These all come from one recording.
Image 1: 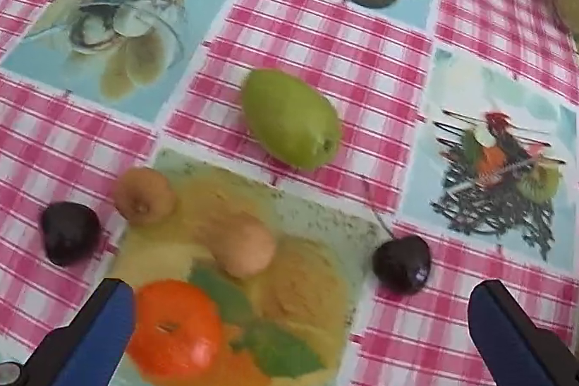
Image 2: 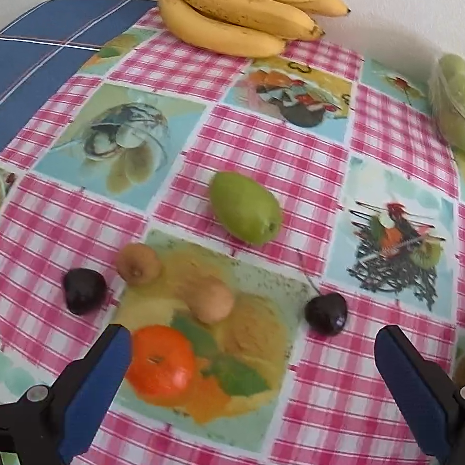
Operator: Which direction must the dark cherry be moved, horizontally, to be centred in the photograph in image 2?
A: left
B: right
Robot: B
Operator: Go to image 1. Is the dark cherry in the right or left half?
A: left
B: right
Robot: A
